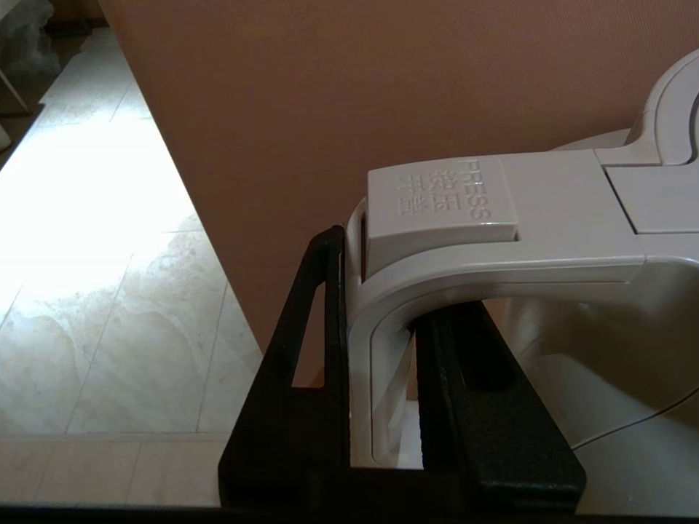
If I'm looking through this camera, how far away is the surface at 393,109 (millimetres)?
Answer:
~415 millimeters
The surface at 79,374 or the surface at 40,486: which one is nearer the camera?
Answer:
The surface at 40,486
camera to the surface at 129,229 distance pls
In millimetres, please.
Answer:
~1413 millimeters
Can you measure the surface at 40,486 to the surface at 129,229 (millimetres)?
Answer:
~721 millimeters
